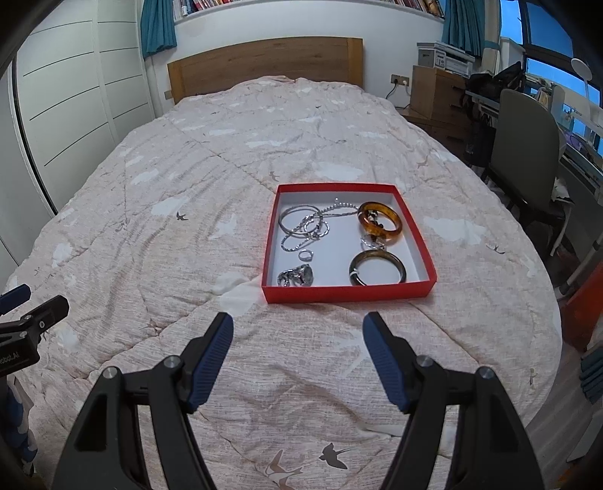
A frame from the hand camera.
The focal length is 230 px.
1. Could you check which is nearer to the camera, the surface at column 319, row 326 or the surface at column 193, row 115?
surface at column 319, row 326
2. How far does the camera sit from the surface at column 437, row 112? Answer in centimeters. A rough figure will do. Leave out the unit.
122
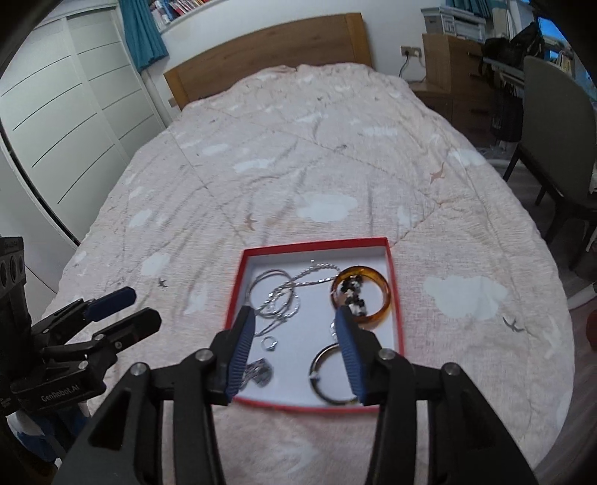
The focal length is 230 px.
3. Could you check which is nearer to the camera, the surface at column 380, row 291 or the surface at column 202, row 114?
surface at column 380, row 291
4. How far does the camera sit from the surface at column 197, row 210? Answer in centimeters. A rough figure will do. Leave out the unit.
48
